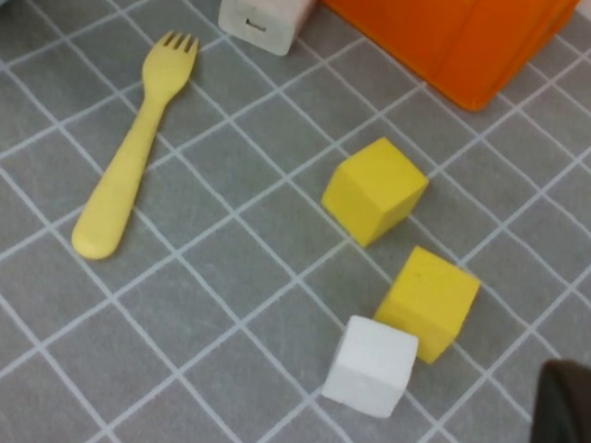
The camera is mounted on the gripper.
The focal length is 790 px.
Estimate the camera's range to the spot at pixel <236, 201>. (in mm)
roughly 421 mm
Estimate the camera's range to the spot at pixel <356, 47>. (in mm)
roughly 500 mm
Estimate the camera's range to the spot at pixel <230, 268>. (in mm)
roughly 400 mm
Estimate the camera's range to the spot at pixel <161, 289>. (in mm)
roughly 386 mm
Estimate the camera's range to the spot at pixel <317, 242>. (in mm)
roughly 420 mm
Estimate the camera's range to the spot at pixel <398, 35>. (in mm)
roughly 488 mm
